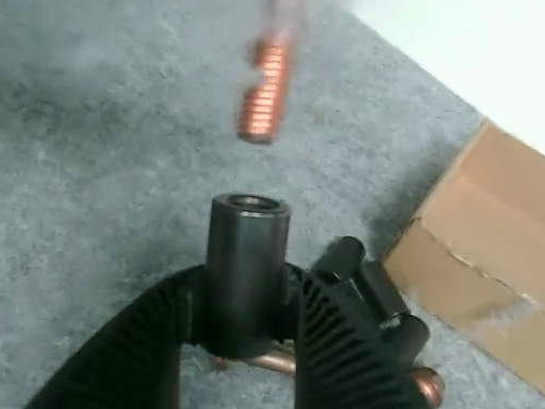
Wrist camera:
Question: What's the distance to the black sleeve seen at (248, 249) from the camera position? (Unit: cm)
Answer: Approximately 11.0 cm.

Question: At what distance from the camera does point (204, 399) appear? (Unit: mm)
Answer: Approximately 216 mm.

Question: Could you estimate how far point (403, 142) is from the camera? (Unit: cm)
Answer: Approximately 40.7 cm.

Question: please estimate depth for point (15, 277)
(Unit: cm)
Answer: Approximately 22.9 cm.

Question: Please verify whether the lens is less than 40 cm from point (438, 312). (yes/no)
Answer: Yes.

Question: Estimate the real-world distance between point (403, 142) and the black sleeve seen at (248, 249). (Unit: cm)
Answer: Approximately 32.5 cm.

